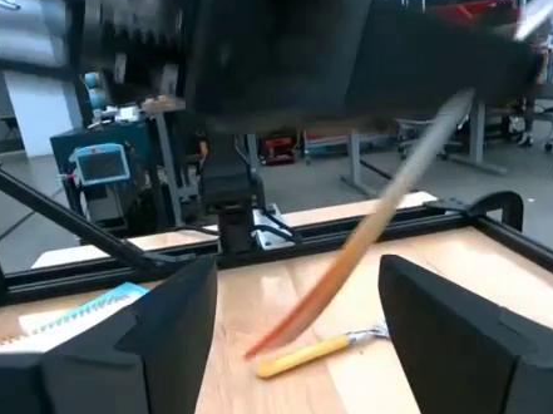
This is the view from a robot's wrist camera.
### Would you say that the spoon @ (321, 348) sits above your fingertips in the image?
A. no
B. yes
A

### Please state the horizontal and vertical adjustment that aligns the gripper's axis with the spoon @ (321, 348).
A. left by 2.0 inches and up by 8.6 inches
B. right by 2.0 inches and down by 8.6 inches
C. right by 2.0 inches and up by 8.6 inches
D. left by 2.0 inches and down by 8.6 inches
B

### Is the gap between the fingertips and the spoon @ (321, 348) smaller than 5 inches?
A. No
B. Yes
A

